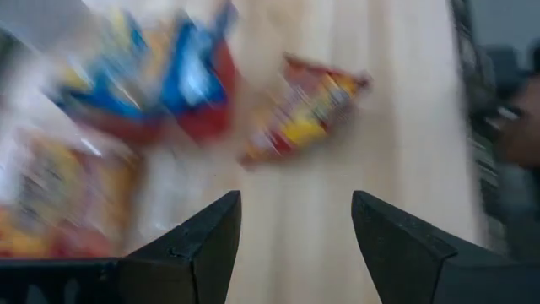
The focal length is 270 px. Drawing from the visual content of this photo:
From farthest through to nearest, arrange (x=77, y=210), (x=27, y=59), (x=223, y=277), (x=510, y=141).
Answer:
1. (x=27, y=59)
2. (x=77, y=210)
3. (x=510, y=141)
4. (x=223, y=277)

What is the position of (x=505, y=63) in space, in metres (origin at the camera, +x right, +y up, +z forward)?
(0.205, 0.080, 0.237)

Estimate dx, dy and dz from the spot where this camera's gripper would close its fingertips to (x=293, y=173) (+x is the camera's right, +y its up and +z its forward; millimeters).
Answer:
(13, -2, 195)

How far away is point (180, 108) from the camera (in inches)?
10.79

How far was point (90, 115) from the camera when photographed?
0.938 ft

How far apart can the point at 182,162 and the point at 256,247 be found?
0.14 metres

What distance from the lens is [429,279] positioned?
0.06 m

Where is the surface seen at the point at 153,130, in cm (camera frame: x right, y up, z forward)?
(-13.6, 2.8, 31.3)

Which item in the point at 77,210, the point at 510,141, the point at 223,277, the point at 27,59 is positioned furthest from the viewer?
the point at 27,59

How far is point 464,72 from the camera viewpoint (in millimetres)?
297

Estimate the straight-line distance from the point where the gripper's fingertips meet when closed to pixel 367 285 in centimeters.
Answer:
19.0

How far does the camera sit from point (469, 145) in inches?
10.65

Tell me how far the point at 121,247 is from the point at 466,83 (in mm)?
406

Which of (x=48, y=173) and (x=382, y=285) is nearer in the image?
(x=382, y=285)

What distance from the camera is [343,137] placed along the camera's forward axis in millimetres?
305

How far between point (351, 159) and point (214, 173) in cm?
15.8

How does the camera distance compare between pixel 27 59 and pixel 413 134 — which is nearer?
pixel 413 134

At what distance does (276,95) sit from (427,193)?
0.611 feet

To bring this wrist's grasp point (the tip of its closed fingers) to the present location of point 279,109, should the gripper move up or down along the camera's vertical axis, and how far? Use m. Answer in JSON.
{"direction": "up", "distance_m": 0.069}

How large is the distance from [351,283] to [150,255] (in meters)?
0.24

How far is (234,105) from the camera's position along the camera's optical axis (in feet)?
1.16

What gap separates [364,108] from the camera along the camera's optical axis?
12.24 inches

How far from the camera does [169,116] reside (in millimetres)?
282

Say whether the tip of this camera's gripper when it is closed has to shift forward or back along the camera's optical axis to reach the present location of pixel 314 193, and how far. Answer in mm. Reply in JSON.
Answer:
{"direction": "forward", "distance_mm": 182}

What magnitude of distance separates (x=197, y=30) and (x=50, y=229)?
0.24m

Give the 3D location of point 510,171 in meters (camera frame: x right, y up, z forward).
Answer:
(0.222, -0.016, 0.252)

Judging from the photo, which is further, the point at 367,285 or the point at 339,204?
the point at 339,204
